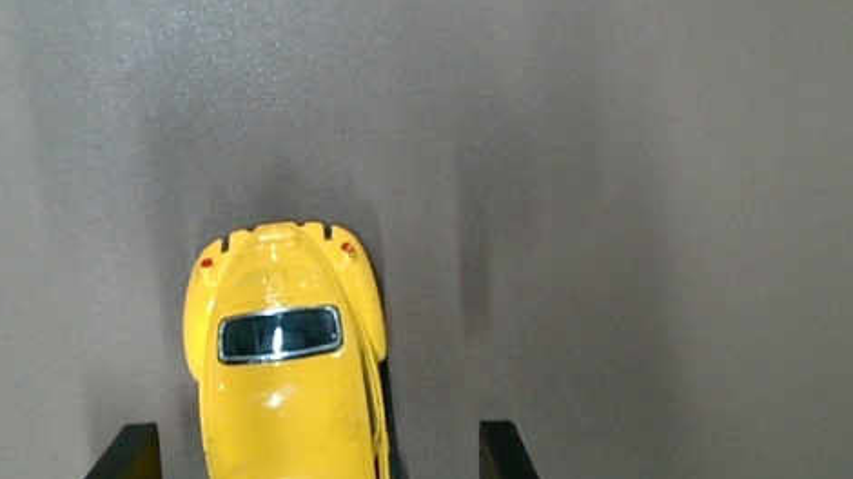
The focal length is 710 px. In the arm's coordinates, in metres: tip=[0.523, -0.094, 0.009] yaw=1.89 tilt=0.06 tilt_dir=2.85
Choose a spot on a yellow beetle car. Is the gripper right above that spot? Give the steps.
Yellow beetle car: pixel (300, 439)
Where the gripper would land: (321, 443)
Offset right in the picture ~ -0.004 m
Offset up in the picture ~ 0.006 m
Picture right, in the arm's axes = (cos(yaw), sin(yaw)) = (cos(1.89), sin(1.89)) = (-0.314, 0.949)
Picture up, in the arm's axes = (-sin(yaw), cos(yaw)) = (-0.949, -0.314)
Move = offset right * picture right + offset up * picture up = -0.004 * (-0.314, 0.949) + 0.006 * (-0.949, -0.314) = (-0.004, -0.006) m
Goal = tip + move = (0.523, -0.094) + (-0.004, -0.006) = (0.519, -0.100) m
Length of the move = sqrt((-0.004)**2 + (-0.006)**2) = 0.007 m
Lined up (within 0.02 m)? 0.007 < 0.02, so yes
